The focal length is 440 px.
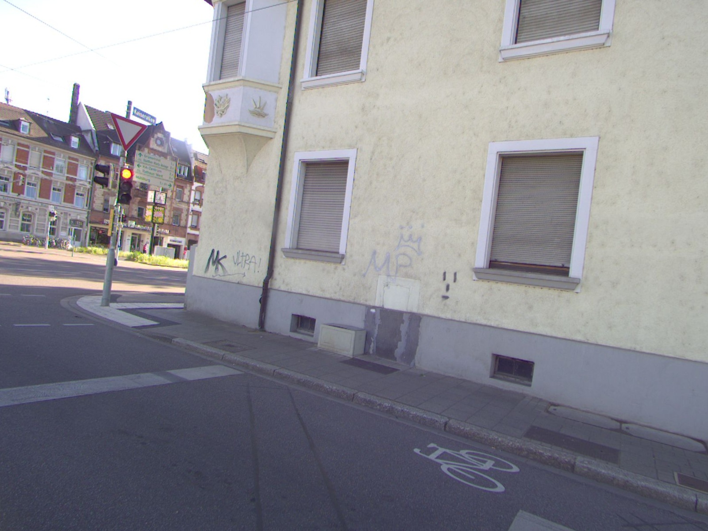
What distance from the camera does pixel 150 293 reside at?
14486 millimetres

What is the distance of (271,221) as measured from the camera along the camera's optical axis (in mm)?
9286

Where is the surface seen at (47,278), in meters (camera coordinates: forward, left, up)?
(14.96, 10.20, -0.43)

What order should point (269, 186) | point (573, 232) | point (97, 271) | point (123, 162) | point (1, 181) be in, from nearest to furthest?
point (573, 232)
point (269, 186)
point (97, 271)
point (1, 181)
point (123, 162)

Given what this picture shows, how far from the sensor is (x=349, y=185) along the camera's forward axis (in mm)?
8208

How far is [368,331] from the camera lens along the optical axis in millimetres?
7676

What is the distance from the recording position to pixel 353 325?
786cm

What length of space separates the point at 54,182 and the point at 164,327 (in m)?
54.9

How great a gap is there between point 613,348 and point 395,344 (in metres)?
3.24

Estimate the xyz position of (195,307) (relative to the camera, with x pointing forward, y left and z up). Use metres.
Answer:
(10.32, 3.69, -0.94)

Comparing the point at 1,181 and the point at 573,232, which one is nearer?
the point at 573,232

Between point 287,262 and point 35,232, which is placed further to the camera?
point 35,232

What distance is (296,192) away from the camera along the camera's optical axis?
8934 millimetres

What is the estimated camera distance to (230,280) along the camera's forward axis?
32.2 ft

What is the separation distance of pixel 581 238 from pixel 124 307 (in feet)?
31.8

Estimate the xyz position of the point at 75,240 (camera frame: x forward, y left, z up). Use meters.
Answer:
(55.28, 34.23, 2.96)

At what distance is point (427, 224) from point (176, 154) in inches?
2694

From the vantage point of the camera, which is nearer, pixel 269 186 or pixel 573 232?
pixel 573 232

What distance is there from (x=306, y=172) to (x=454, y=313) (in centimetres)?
419

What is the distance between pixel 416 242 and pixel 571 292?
2527 millimetres

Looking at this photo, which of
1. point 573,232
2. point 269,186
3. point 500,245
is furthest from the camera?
point 269,186

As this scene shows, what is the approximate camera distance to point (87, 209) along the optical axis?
5567 cm

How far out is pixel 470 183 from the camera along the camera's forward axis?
692cm
